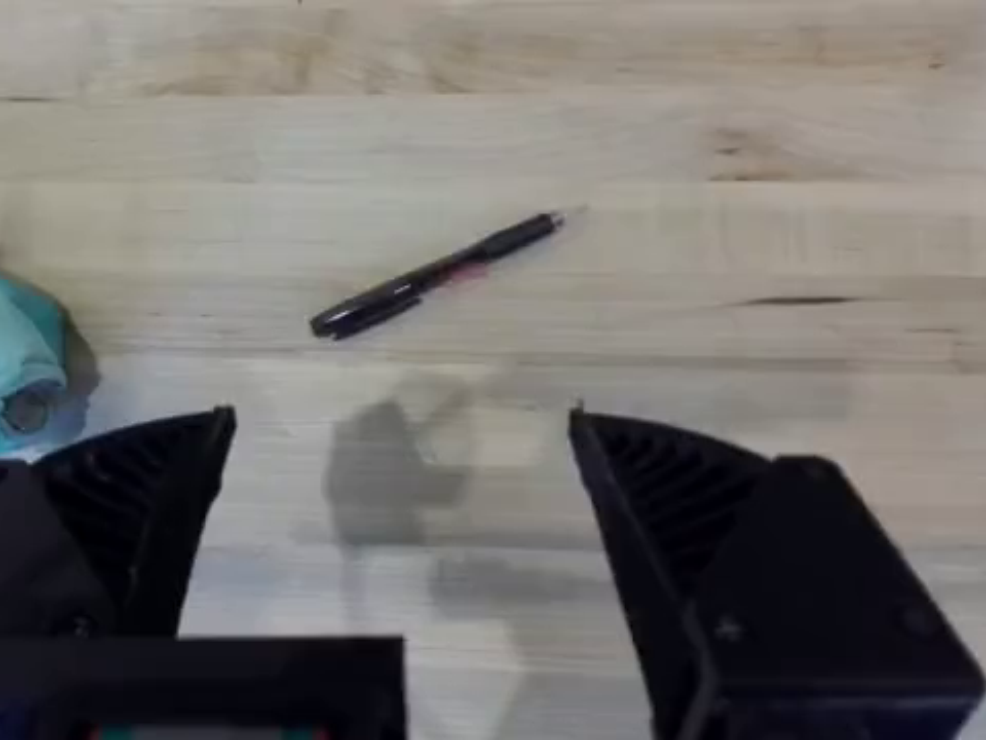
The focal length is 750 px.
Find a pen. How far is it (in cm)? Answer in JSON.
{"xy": [389, 299], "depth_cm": 36.6}
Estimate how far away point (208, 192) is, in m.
0.389
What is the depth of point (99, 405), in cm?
38.5
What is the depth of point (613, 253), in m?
0.368
